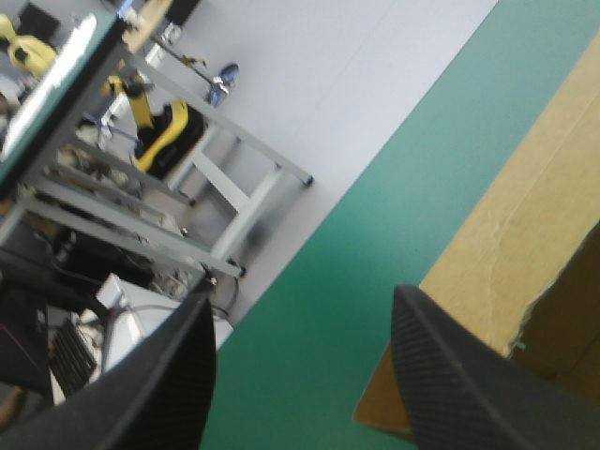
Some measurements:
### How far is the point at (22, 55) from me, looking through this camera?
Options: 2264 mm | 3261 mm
3261 mm

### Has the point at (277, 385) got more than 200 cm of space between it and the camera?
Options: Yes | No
No

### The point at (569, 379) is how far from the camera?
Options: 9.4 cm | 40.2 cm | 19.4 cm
40.2 cm

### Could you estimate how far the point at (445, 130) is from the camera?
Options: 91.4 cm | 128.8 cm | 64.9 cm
64.9 cm

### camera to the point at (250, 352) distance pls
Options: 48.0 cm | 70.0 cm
70.0 cm

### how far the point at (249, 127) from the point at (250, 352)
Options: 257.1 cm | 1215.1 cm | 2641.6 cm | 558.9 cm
257.1 cm

